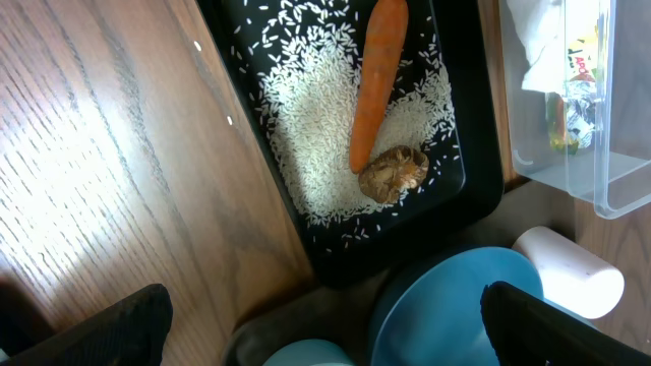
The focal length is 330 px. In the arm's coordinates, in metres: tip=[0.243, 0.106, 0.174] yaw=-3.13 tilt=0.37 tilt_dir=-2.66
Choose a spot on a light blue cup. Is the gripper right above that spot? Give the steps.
Light blue cup: at (428, 331)
Going straight down, the gripper lands at: (251, 162)
Offset right in the image ≈ 0.188 m
Offset up in the image ≈ -0.210 m
Image right, in the arm's axes = (cos(yaw), sin(yaw)) = (cos(-3.13), sin(-3.13)) = (-1.000, -0.012)
Image up, in the arm's axes = (-sin(yaw), cos(yaw)) = (0.012, -1.000)
Move = offset right × image right + offset up × image up = 0.188 × (-1.000, -0.012) + (-0.210) × (0.012, -1.000) = (-0.191, 0.208) m
New position = tip + move = (0.243, 0.106) + (-0.191, 0.208) = (0.052, 0.314) m
Length of the move = √((-0.191)² + 0.208²) = 0.282 m
Lined up (within 0.02 m)? 0.282 ≥ 0.02, so no
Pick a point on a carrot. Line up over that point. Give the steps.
Carrot: at (390, 16)
Going straight down, the gripper lands at: (251, 162)
Offset right in the image ≈ 0.099 m
Offset up in the image ≈ 0.107 m
Image right, in the arm's axes = (cos(yaw), sin(yaw)) = (cos(-3.13), sin(-3.13)) = (-1.000, -0.012)
Image up, in the arm's axes = (-sin(yaw), cos(yaw)) = (0.012, -1.000)
Move = offset right × image right + offset up × image up = 0.099 × (-1.000, -0.012) + 0.107 × (0.012, -1.000) = (-0.098, -0.108) m
New position = tip + move = (0.243, 0.106) + (-0.098, -0.108) = (0.145, -0.002) m
Length of the move = √((-0.098)² + (-0.108)²) = 0.146 m
Already lined up (within 0.02 m)? 0.146 ≥ 0.02, so no
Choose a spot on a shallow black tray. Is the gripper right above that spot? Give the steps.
Shallow black tray: at (439, 209)
Going straight down, the gripper lands at: (251, 162)
Offset right in the image ≈ 0.178 m
Offset up in the image ≈ -0.057 m
Image right, in the arm's axes = (cos(yaw), sin(yaw)) = (cos(-3.13), sin(-3.13)) = (-1.000, -0.012)
Image up, in the arm's axes = (-sin(yaw), cos(yaw)) = (0.012, -1.000)
Move = offset right × image right + offset up × image up = 0.178 × (-1.000, -0.012) + (-0.057) × (0.012, -1.000) = (-0.179, 0.055) m
New position = tip + move = (0.243, 0.106) + (-0.179, 0.055) = (0.064, 0.161) m
Length of the move = √((-0.179)² + 0.055²) = 0.187 m
Lined up (within 0.02 m)? 0.187 ≥ 0.02, so no
